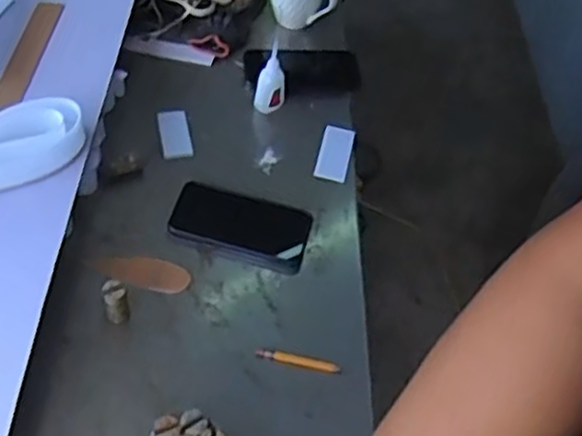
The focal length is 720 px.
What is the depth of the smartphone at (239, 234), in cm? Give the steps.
Opposite edges: (174, 205), (306, 245)
Physical size parallel to the image plane ≈ 16.6 cm
Size in the image = √((306 - 174)² + (245 - 205)²) = 138 px
Distance = focal length × physical size / size in the image = 720 × 16.6 / 138 = 86.6 cm
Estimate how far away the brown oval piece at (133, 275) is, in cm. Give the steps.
Opposite edges: (87, 261), (188, 286)
Physical size parallel to the image plane ≈ 12.0 cm
Size in the image = √((188 - 87)² + (286 - 261)²) = 104 px
Distance = focal length × physical size / size in the image = 720 × 12.0 / 104 = 83.1 cm
